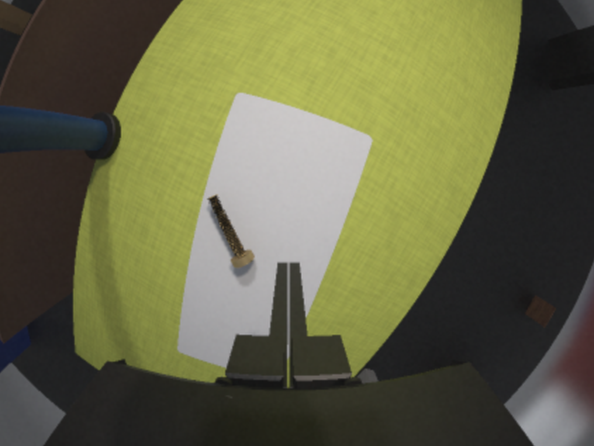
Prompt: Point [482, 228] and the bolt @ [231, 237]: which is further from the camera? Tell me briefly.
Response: Point [482, 228] lies farther out.

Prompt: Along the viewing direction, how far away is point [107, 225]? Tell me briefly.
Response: I'd estimate 0.37 m.

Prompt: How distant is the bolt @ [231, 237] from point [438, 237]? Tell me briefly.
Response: It's about 0.37 m.

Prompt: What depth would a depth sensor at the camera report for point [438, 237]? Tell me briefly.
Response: I'd estimate 0.41 m.

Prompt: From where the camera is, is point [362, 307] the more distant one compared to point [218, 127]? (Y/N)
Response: Y.

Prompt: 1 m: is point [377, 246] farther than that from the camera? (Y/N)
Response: N.

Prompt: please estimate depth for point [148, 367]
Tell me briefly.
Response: It's 0.44 m away.

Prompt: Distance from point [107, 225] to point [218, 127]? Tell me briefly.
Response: Roughly 0.29 m in a straight line.

